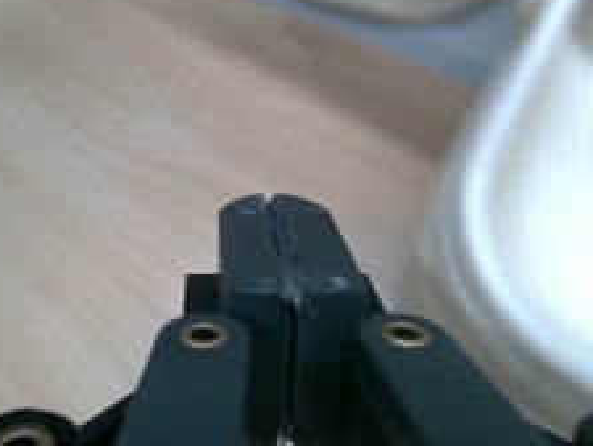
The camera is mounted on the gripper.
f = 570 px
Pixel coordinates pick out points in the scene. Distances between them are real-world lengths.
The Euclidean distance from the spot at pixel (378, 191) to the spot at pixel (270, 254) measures 101 mm.
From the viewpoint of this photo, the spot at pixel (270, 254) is 88 mm away.
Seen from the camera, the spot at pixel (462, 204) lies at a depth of 177 mm.
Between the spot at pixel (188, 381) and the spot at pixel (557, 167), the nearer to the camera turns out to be the spot at pixel (188, 381).
